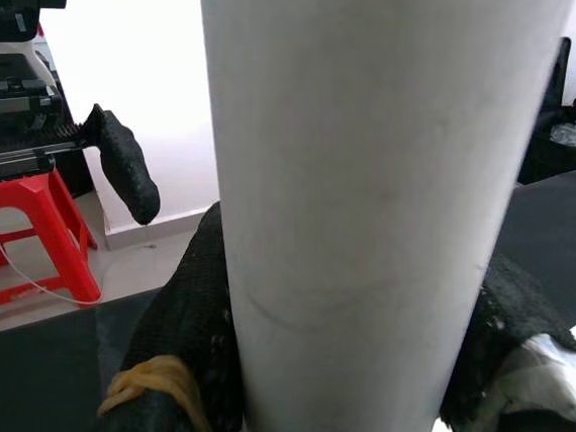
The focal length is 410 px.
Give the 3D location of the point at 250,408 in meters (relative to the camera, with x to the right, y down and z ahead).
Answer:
(-0.006, 0.030, 0.065)

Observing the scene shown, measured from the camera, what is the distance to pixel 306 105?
0.049m

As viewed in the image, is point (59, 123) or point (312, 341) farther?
point (59, 123)

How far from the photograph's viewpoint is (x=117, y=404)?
0.062 metres

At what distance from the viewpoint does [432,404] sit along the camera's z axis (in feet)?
0.209

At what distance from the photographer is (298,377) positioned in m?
0.057

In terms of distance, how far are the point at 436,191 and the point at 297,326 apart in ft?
0.084

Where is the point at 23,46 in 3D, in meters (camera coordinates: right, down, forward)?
(-0.120, -0.077, 0.184)

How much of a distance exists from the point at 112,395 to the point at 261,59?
5.4cm

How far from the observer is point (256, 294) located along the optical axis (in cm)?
5.7

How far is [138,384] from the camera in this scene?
62 mm

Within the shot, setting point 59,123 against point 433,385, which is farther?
point 59,123

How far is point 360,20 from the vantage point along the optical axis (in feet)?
0.139

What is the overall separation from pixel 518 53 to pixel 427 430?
0.187 ft

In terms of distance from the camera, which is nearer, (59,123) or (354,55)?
(354,55)

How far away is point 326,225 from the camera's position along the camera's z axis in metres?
0.055

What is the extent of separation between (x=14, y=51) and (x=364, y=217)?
0.198 m

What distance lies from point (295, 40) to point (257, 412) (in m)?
0.053

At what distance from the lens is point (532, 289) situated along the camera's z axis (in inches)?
2.61

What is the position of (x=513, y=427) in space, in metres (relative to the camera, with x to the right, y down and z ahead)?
(0.035, 0.033, 0.064)
